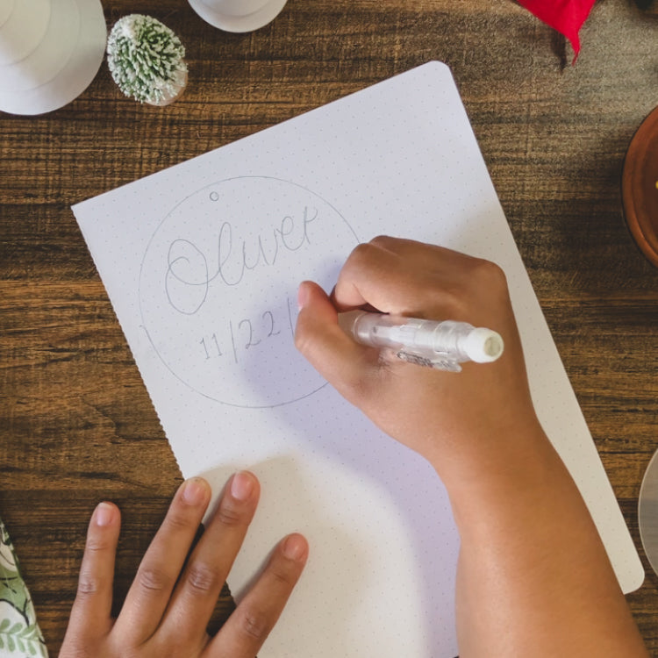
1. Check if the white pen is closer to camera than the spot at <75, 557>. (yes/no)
yes
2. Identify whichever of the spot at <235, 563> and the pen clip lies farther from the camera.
The spot at <235, 563>.
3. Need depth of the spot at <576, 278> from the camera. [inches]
Around 21.2 inches.
